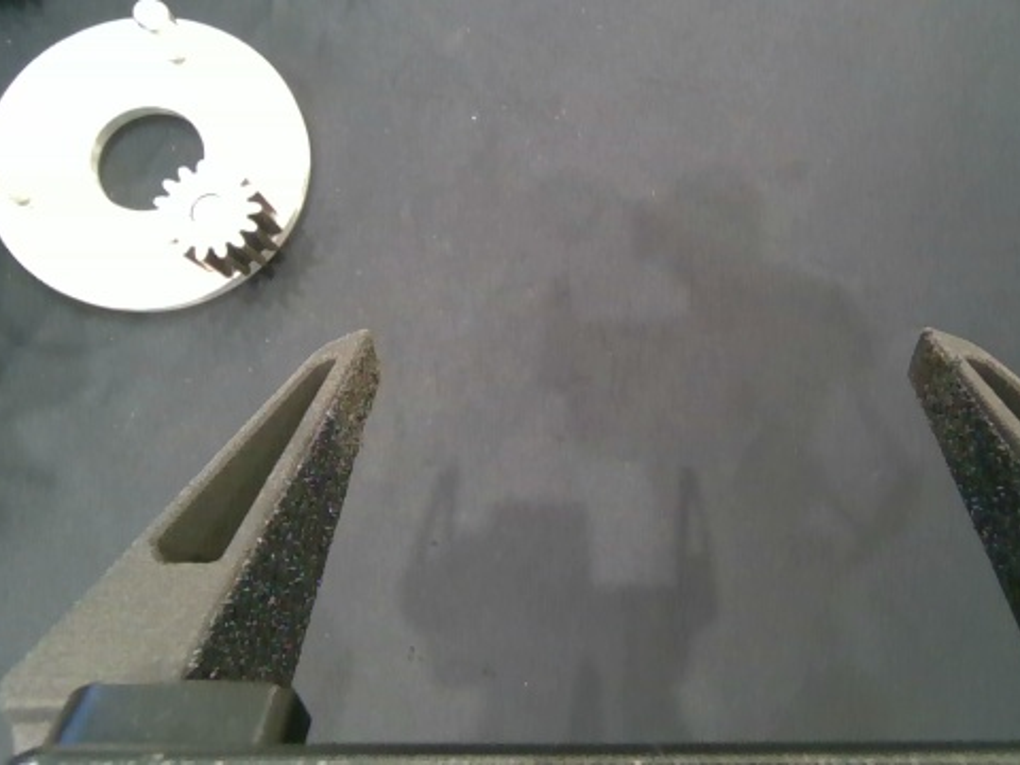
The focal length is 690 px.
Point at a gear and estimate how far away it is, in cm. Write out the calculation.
Pixel: (224, 224)
Edge pixels: (178, 176), (258, 265)
Size in the image = √((258 − 178)² + (265 − 176)²) = 120 px
True size ≈ 5.0 cm
Depth = focal length × true size ÷ size in the image = 690 × 5.0 ÷ 120 = 28.8 cm
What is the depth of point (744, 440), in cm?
30.8
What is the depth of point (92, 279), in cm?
29.5
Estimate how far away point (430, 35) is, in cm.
33.1
